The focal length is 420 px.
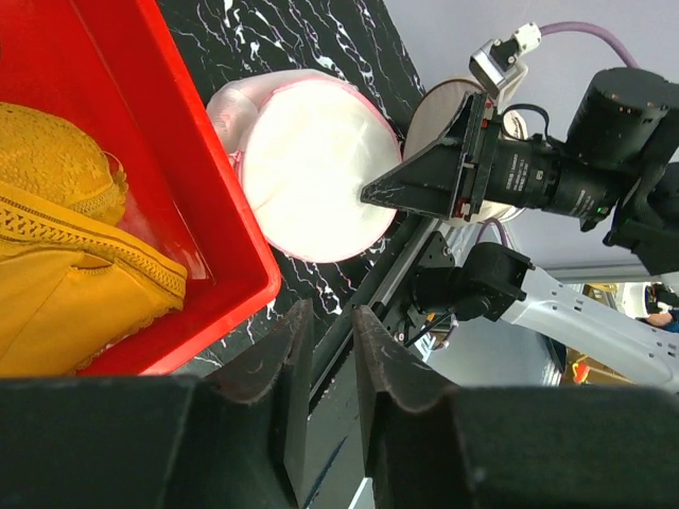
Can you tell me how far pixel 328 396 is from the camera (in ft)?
1.528

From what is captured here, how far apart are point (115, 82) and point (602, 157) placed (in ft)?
1.257

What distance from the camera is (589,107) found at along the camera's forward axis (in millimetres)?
295

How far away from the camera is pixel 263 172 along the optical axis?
328 millimetres

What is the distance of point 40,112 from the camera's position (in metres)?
0.243

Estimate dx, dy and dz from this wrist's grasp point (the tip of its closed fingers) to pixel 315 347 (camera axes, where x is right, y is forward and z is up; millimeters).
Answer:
(-26, 312, -80)

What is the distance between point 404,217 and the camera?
596 mm

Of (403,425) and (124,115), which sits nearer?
(403,425)

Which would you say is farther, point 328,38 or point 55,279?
point 328,38

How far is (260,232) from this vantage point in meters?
0.327

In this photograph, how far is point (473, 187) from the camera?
1.125ft

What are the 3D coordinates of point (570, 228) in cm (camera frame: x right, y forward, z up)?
(42.3, 75.7, 5.5)

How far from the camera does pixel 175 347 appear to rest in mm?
276

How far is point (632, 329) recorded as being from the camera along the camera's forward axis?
1.466 ft

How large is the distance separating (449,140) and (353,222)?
107 millimetres

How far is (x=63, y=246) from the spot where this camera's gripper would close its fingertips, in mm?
175

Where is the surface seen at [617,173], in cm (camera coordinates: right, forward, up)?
(21.6, 31.9, 6.6)

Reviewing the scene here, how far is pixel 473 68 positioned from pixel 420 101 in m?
0.234

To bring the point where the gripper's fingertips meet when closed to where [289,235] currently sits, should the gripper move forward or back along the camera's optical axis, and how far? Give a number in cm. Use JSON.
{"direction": "forward", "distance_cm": 20.0}

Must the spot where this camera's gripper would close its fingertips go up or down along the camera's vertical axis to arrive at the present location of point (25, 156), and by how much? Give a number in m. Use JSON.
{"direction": "up", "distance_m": 0.073}

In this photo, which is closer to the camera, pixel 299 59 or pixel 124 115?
pixel 124 115

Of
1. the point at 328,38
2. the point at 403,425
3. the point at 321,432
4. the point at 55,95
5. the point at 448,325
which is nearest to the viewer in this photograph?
the point at 403,425

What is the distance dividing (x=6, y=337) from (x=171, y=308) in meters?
0.105

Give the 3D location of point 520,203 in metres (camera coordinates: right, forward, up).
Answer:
(0.156, 0.358, 0.048)

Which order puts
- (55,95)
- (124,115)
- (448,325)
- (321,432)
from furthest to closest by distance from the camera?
(448,325)
(321,432)
(124,115)
(55,95)

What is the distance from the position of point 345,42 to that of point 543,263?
0.587 metres

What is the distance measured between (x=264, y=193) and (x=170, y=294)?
0.107m
